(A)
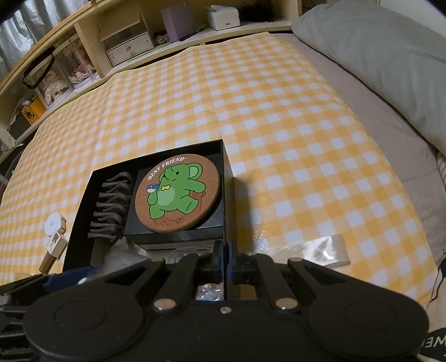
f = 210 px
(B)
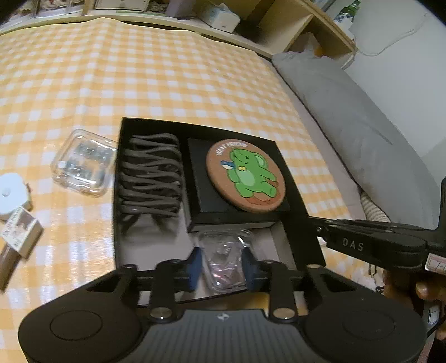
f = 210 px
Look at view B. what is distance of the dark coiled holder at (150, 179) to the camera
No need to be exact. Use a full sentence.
The distance from the camera to the dark coiled holder at (150, 179) comes out to 19 centimeters.
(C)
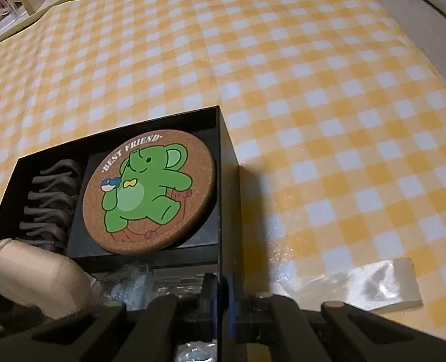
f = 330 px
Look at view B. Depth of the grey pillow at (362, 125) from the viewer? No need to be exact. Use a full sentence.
Relative to the camera, the grey pillow at (362, 125) sits at a depth of 47 centimeters.
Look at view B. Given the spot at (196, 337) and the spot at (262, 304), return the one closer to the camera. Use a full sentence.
Of the two, the spot at (196, 337) and the spot at (262, 304), the one nearest the camera is the spot at (196, 337).
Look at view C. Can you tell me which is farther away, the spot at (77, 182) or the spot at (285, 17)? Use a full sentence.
Of the pair the spot at (77, 182) and the spot at (285, 17), the one farther out is the spot at (285, 17).
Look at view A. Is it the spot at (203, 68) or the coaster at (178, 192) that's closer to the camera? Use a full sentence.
From the camera's viewpoint, the closer of the spot at (203, 68) and the coaster at (178, 192) is the coaster at (178, 192).
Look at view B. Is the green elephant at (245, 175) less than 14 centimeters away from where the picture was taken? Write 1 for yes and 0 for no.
0
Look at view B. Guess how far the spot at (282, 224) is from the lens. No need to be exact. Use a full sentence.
The spot at (282, 224) sits 26 centimeters from the camera.
